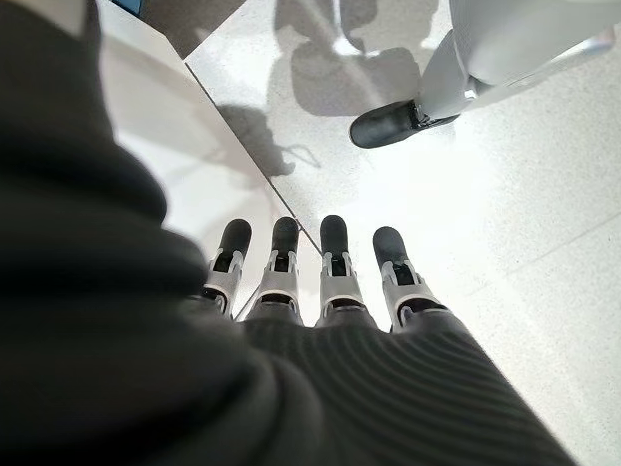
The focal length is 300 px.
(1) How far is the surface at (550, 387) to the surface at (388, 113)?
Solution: 22.0 inches
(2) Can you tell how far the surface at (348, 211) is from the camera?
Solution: 21.6 inches
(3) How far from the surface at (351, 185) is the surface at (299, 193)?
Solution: 3.7 inches
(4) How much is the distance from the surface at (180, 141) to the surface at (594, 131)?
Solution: 23.8 inches
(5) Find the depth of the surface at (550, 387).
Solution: 21.9 inches
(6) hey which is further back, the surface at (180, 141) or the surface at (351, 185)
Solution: the surface at (351, 185)
